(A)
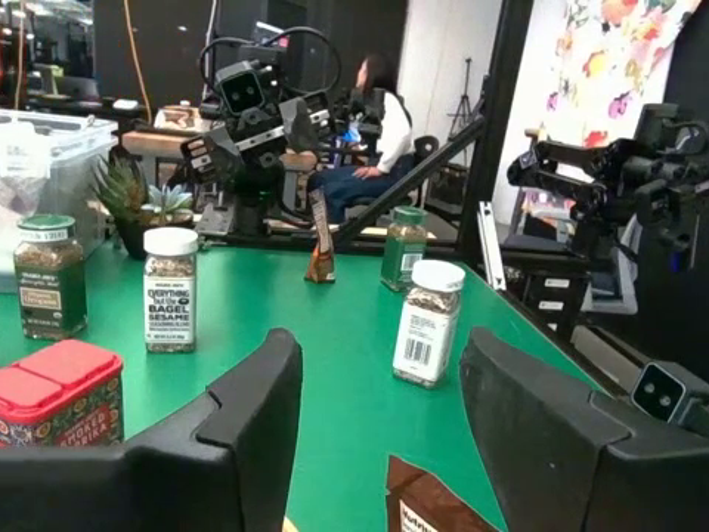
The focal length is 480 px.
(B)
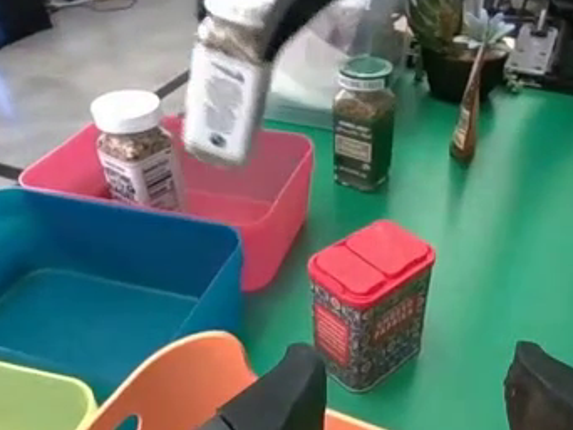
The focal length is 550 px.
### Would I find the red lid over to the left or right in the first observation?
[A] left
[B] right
[A] left

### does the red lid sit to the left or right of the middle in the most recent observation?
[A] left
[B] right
[B] right

